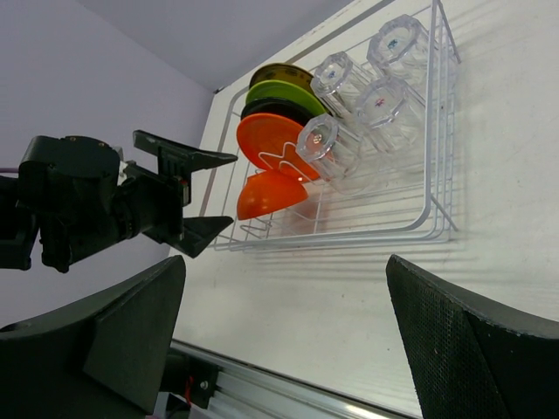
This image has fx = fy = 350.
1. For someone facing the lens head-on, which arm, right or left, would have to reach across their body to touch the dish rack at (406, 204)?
right
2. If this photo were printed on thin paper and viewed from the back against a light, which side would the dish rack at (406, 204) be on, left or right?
left
